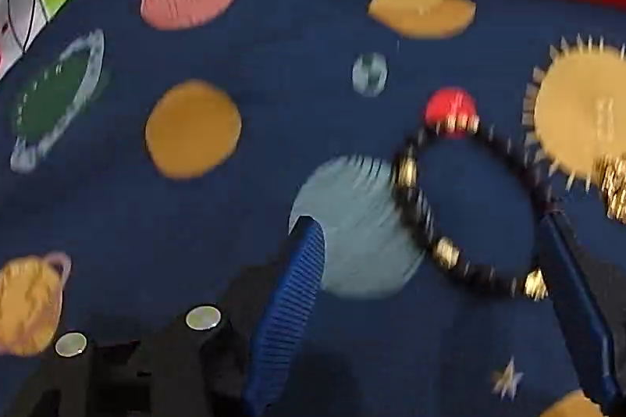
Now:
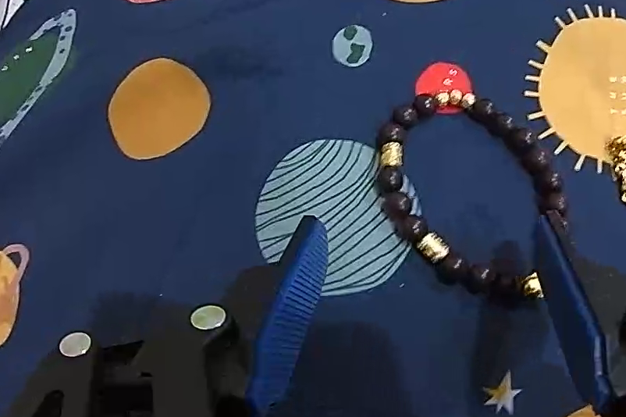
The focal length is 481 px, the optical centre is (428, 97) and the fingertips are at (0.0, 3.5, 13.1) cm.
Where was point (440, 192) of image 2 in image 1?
[451, 205]
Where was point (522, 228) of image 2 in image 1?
[523, 237]
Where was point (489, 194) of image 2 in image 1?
[493, 208]
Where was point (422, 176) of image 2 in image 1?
[435, 192]
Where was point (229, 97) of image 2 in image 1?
[258, 119]
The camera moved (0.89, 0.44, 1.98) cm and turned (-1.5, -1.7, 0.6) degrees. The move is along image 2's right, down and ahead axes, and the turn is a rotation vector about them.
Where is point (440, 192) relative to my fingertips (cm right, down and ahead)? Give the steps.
In image 1: (451, 205)
Lens distortion: small
Corrected for the turn = (451, 205) rotated by (1.5, 1.7, -0.6) degrees = (466, 192)
Disparity in x = 466 - 440 = 26 px
Pixels from centre = 466 - 428 = 38 px
Depth = (focal length * move right - pixels from centre * move ahead) / disparity = (481 * 0.89 - 38 * 1.98) / 26 = (428.09 - 75.24) / 26 = 352.85 / 26 = 13.6 cm
Right of the camera = (x - centre x) * depth / focal length = (440 - 428) * 13.6 / 481 = 0.3 cm
Down from the camera = (y - centre y) * depth / focal length = (192 - 97) * 13.6 / 481 = 2.7 cm
From the fingertips = (right, down, depth) - fingertips = (0.3, 2.7, 13.6) - (0.0, 3.5, 13.1) = (0.3, -0.8, 0.5) cm
Would the fingertips close on that exact spot? maybe
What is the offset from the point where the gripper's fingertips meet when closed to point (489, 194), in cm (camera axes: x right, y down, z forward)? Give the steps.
In image 1: (493, 208)
Lens distortion: small
Corrected for the turn = (493, 208) rotated by (1.5, 1.7, -0.6) degrees = (508, 195)
Disparity in x = 508 - 489 = 19 px
Pixels from centre = 508 - 428 = 80 px
Depth = (focal length * move right - pixels from centre * move ahead) / disparity = (481 * 0.89 - 80 * 1.98) / 19 = (428.09 - 158.4) / 19 = 269.69 / 19 = 14.2 cm
Right of the camera = (x - centre x) * depth / focal length = (489 - 428) * 14.2 / 481 = 1.8 cm
Down from the camera = (y - centre y) * depth / focal length = (194 - 97) * 14.2 / 481 = 2.9 cm
From the fingertips = (right, down, depth) - fingertips = (1.8, 2.9, 14.2) - (0.0, 3.5, 13.1) = (1.8, -0.6, 1.1) cm
Would the fingertips close on that exact spot? maybe
